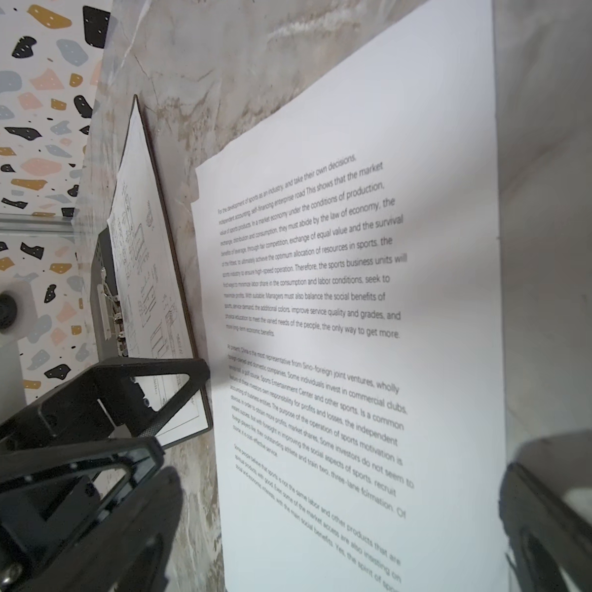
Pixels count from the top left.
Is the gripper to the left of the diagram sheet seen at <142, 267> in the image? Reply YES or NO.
NO.
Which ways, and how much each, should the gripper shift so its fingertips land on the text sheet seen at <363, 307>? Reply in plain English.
It's 10 mm to the right, 23 mm up and 54 mm forward.
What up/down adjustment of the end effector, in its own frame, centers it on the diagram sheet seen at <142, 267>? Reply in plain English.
For the arm to point straight at the diagram sheet seen at <142, 267>, its up/down shift in the gripper's frame is 49 mm down.
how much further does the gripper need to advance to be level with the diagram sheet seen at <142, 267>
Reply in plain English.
That'd be 268 mm.
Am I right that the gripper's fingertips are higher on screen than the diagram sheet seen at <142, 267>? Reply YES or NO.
NO.
